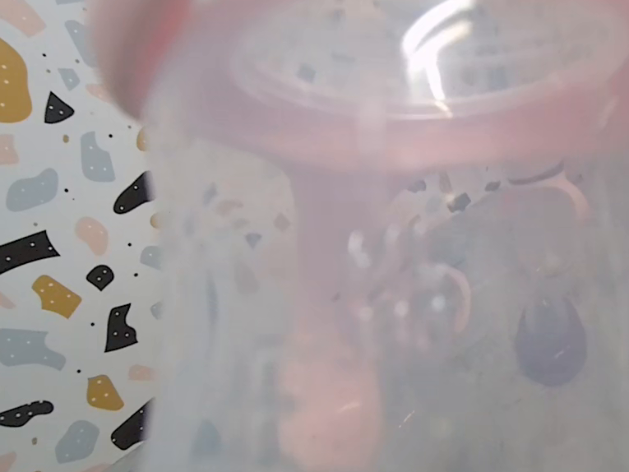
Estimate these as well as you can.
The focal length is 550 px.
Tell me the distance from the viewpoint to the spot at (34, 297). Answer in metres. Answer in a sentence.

The spot at (34, 297) is at a depth of 0.593 m.

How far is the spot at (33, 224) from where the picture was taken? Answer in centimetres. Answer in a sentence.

The range from the camera to the spot at (33, 224) is 59.0 cm.

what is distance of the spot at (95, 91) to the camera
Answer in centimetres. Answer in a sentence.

The range from the camera to the spot at (95, 91) is 60.8 cm.

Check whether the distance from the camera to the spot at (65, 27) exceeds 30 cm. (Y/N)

Y

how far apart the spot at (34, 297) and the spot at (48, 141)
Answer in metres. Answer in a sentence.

The direct distance between the spot at (34, 297) and the spot at (48, 141) works out to 0.131 m.

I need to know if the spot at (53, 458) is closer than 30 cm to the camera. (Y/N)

N

